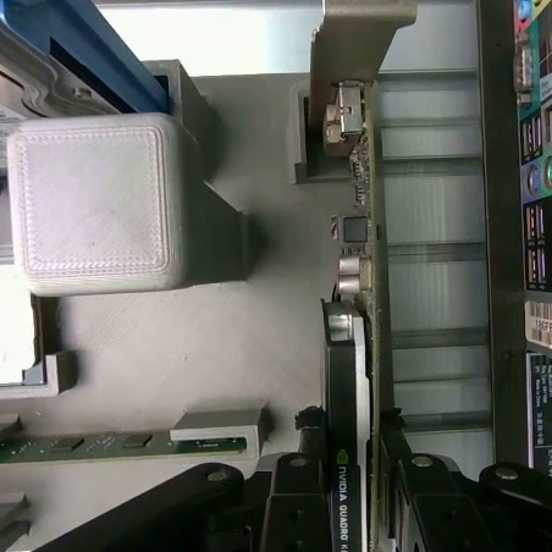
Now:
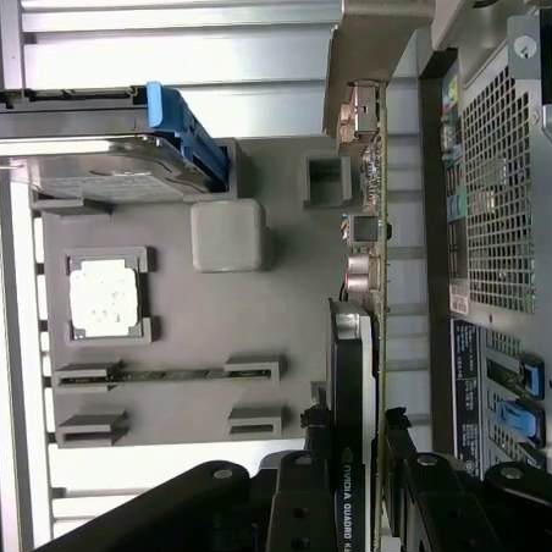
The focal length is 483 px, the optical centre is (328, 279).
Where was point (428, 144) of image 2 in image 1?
[490, 83]
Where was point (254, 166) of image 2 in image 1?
[221, 123]
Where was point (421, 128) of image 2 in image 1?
[481, 59]
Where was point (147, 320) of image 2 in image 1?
[51, 359]
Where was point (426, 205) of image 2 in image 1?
[487, 179]
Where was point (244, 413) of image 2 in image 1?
hidden
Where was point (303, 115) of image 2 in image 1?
[297, 40]
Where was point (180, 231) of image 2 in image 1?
hidden
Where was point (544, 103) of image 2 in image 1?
out of view
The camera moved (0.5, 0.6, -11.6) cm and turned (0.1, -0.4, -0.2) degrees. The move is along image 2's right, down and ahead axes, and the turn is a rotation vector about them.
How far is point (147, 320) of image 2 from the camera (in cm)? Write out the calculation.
In image 1: (51, 359)
Lens distortion: small
With the camera's turn undone = (51, 359) rotated by (-0.1, 0.4, 0.2) degrees = (55, 359)
Shift in x = 55 - 147 = -92 px
Pixels from centre = 55 - 328 = -273 px
Depth = (focal length * move right - pixels from centre * move ahead) / shift = (483 * 0.5 - (-273) * (-11.6)) / (-92) = (241.5 - 3166.8) / (-92) = -2925.3 / (-92) = 31.8 cm
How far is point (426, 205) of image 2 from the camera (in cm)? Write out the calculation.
In image 1: (487, 179)
Lens distortion: small
With the camera's turn undone = (487, 179) rotated by (-0.1, 0.4, 0.2) degrees = (491, 180)
Shift in x = 491 - 426 = 65 px
Pixels from centre = 491 - 328 = 163 px
Depth = (focal length * move right - pixels from centre * move ahead) / shift = (483 * 0.5 - 163 * (-11.6)) / 65 = (241.5 - (-1890.8)) / 65 = 2132.3 / 65 = 32.8 cm
